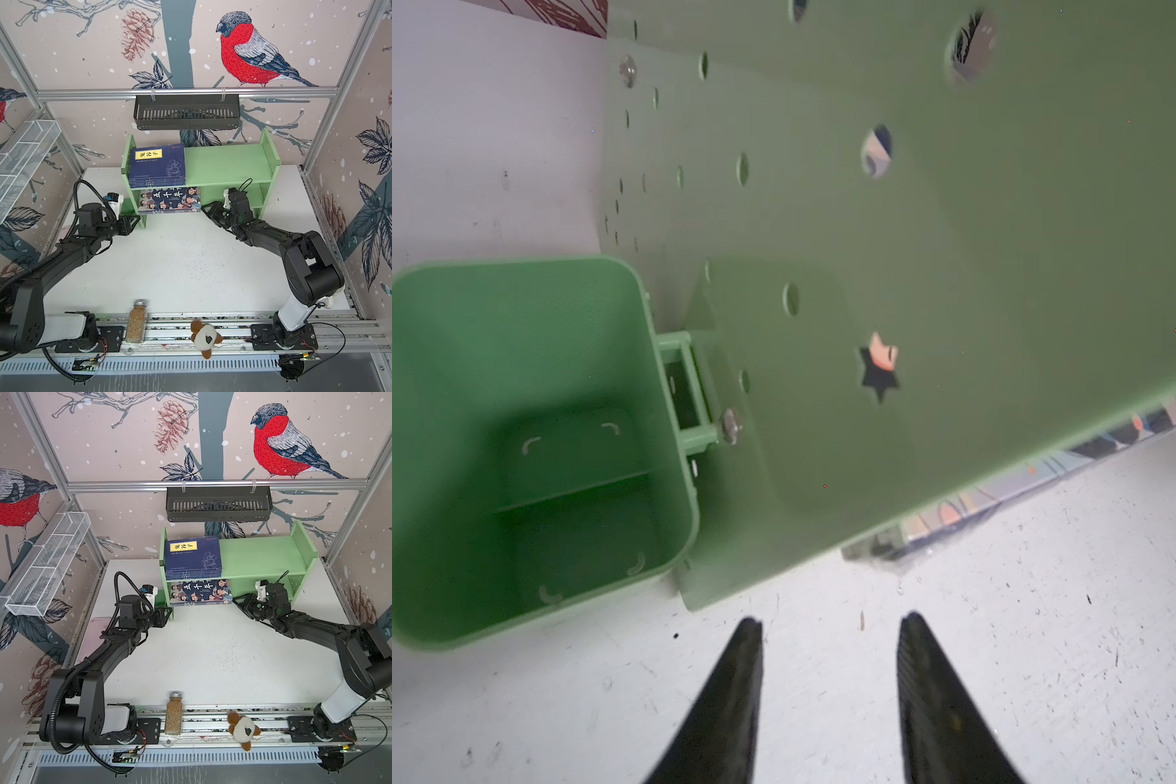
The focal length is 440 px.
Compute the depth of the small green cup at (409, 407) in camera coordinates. approx. 10.9 centimeters
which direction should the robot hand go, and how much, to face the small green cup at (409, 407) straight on 10.3 centimeters to the left, then 3.4 centimeters up
